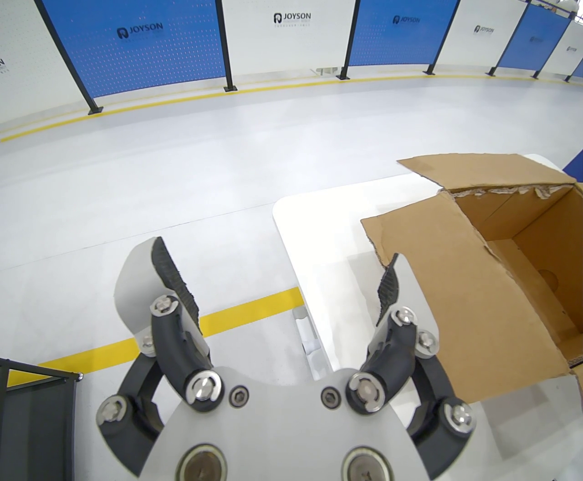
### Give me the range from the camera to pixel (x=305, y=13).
6.7 feet

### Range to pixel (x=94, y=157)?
5.4 feet

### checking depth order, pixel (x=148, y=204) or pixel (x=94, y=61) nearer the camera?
Pixel (x=148, y=204)

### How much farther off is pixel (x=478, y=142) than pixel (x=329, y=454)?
6.3 feet

